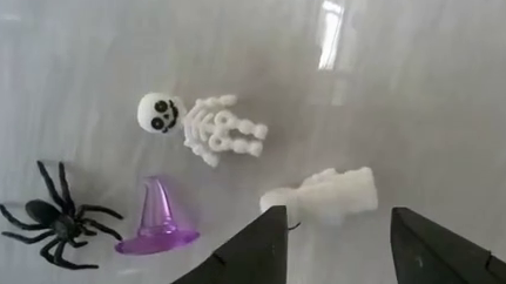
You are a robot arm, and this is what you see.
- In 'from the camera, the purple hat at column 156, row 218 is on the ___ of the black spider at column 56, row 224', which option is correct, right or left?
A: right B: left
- A
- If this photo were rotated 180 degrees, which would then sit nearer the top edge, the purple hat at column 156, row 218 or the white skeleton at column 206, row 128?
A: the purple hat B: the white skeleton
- A
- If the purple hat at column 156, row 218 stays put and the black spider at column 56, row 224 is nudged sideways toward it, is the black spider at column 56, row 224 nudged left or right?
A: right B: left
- A
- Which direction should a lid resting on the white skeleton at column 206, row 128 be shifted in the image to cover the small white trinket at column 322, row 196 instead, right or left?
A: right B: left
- A
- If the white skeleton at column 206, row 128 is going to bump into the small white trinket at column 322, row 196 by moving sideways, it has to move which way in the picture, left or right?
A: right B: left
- A
